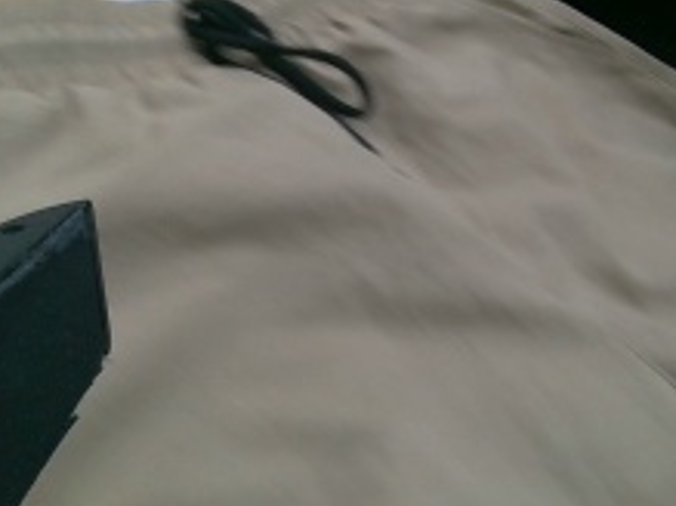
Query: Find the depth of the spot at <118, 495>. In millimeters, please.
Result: 188mm
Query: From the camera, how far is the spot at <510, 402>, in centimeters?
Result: 24.3cm
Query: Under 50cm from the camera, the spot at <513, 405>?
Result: yes
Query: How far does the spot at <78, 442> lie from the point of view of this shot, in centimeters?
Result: 19.3cm
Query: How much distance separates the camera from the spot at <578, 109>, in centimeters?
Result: 39.6cm
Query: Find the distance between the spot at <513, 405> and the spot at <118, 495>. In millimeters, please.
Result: 134mm
